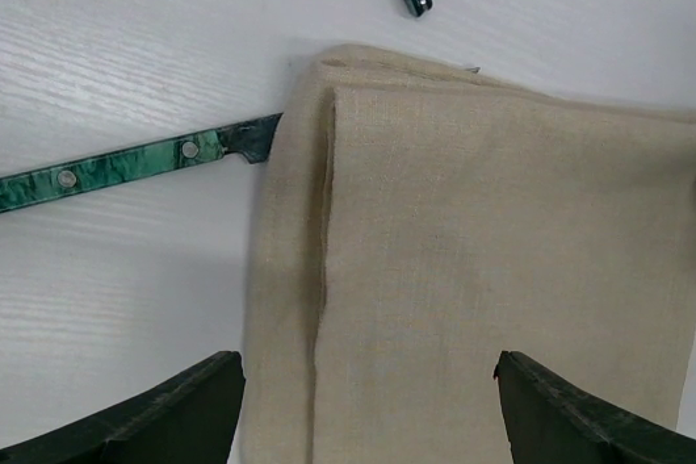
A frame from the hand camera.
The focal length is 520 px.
Relative to my fingers, the knife is on my left.
The depth at the knife is 7.7 inches.
